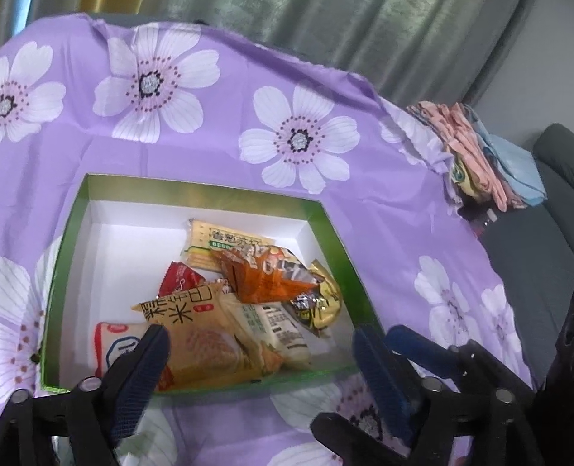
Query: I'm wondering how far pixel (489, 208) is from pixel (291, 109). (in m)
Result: 0.636 m
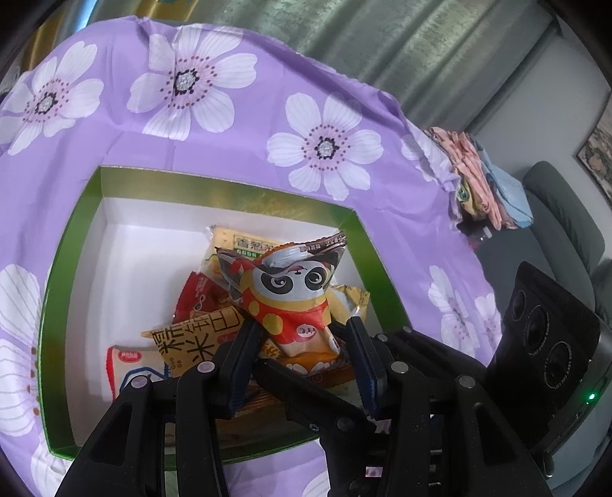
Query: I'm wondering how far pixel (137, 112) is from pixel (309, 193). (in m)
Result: 0.343 m
